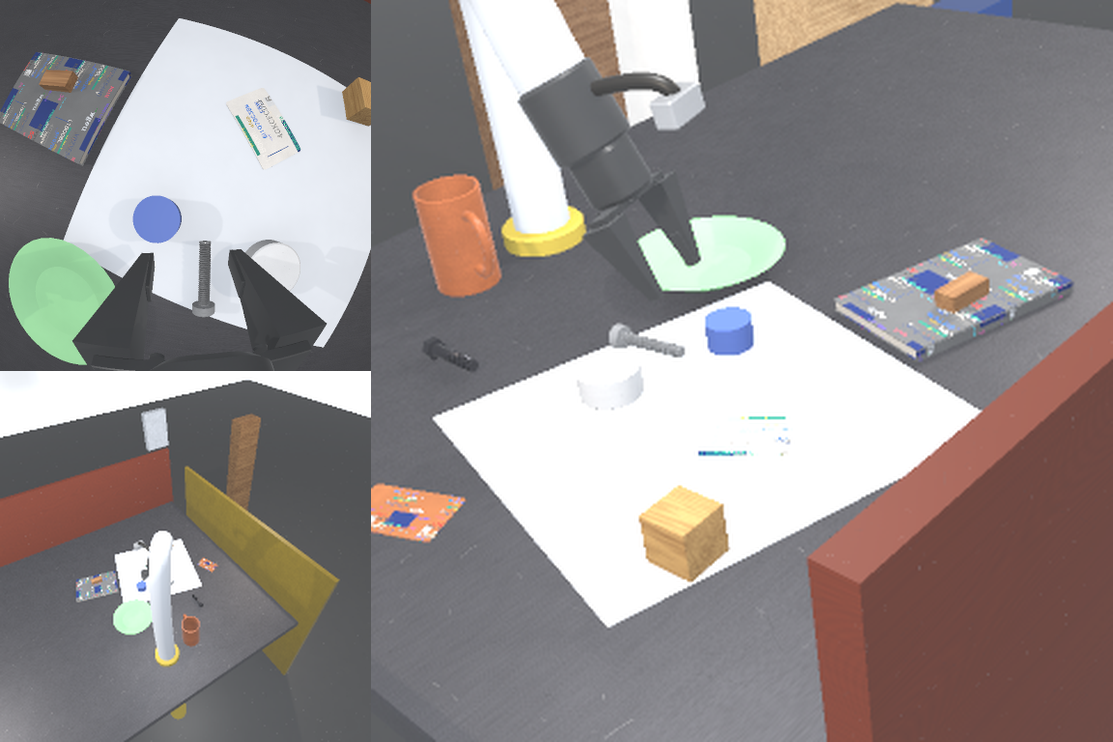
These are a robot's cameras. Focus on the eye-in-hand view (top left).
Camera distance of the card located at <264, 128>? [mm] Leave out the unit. 231
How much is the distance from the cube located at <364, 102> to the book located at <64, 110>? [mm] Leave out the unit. 357
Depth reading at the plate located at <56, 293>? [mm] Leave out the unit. 213
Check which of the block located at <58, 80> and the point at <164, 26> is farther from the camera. point at <164, 26>
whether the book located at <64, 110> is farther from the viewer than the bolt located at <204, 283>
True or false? True.
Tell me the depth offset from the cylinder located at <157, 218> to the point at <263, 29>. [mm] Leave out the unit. 52
